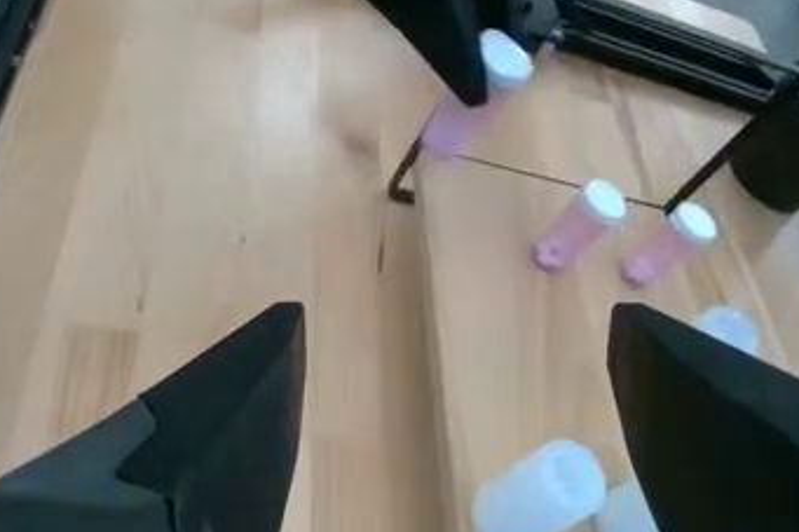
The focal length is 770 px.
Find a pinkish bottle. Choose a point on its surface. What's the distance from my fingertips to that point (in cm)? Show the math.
Where the fingertips would meet: at (445, 357), depth ≈ 10.9 cm
Pinkish bottle: at (593, 214), depth ≈ 42.9 cm
Forward = object depth - fingertip depth = 42.9 - 10.9 = 32.0 cm
Right of the fingertips ≈ 11.4 cm
Down from the fingertips ≈ -2.6 cm
Total distance = √(forward² + right² + down²) = √(32.0² + 11.4² + (-2.6)²) = 34.1 cm
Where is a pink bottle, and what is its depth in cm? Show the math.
Position in the image: (687, 233)
Edge pixels: (626, 281), (707, 214)
Size in the image = √((707 - 626)² + (281 - 214)²) = 105 px
Real size ≈ 6.5 cm
Depth = focal length · real size / size in the image = 770 · 6.5 / 105 = 47.7 cm
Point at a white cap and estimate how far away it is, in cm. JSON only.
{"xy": [504, 57], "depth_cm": 32.6}
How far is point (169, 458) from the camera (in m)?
0.067
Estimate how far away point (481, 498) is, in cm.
34.8
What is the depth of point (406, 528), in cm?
38.0
